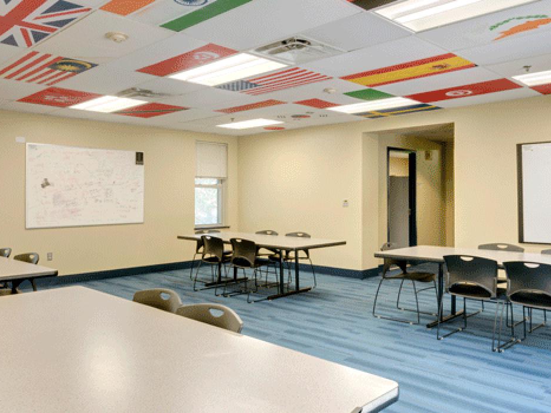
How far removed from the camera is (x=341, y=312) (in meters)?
5.44

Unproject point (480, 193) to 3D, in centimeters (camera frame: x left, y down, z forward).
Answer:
(-284, -18, 631)

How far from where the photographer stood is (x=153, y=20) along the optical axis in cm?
346

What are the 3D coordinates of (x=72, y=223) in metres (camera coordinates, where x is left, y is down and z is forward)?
(3.21, 0.28, 7.70)

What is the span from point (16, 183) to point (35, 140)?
71cm

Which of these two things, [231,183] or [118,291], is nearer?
[118,291]

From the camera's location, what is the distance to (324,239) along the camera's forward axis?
22.7ft

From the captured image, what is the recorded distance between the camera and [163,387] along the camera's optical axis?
1.38 metres

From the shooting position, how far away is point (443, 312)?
528 cm

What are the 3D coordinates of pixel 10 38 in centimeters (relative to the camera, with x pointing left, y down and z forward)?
(210, -134, 389)

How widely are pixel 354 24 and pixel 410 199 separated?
6.29 metres

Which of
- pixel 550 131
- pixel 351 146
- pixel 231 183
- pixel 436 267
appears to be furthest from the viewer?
pixel 231 183

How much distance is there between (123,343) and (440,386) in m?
2.38

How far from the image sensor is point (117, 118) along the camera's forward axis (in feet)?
25.3

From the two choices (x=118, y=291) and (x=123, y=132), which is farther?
(x=123, y=132)

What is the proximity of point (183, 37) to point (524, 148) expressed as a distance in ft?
14.7

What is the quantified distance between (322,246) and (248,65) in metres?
2.54

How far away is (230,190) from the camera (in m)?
9.82

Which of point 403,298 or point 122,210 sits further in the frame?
point 122,210

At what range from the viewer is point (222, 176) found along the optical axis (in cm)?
975

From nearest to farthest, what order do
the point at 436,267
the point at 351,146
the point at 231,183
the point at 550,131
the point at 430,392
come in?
the point at 430,392 → the point at 550,131 → the point at 436,267 → the point at 351,146 → the point at 231,183

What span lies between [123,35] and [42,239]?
4.71m

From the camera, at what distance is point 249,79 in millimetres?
5084
